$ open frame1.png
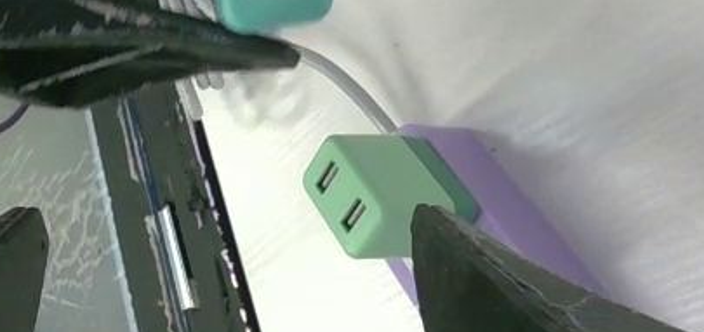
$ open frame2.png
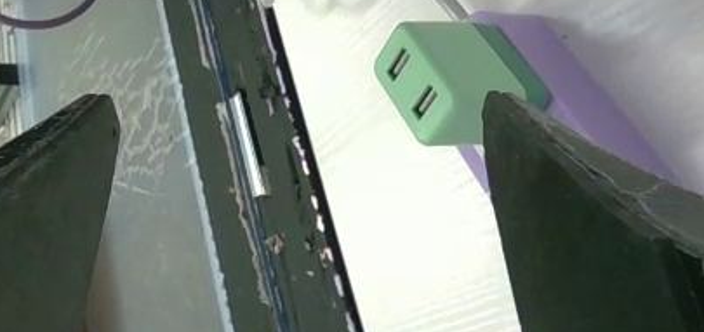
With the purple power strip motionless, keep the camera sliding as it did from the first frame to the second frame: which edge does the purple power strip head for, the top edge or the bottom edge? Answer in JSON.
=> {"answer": "the top edge"}
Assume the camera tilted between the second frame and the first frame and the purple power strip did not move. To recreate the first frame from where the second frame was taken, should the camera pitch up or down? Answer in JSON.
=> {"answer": "up"}
